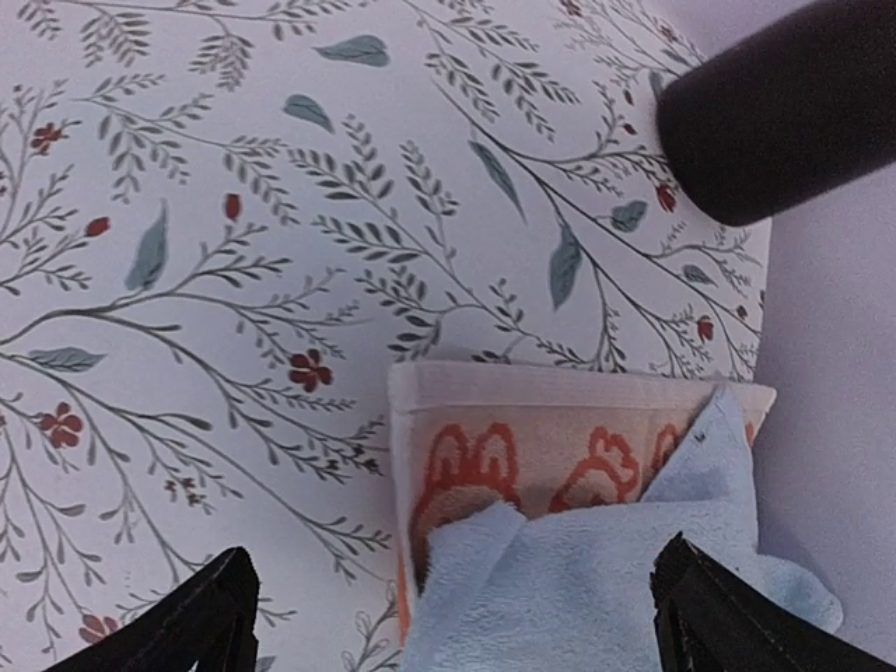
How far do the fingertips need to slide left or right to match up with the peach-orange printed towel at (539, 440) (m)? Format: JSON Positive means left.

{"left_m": -0.034}

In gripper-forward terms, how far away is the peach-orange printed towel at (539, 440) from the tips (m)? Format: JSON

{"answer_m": 0.084}

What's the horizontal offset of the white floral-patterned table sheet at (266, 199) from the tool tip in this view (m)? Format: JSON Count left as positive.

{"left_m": 0.066}

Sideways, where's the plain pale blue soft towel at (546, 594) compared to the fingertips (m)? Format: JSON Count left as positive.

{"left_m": -0.034}

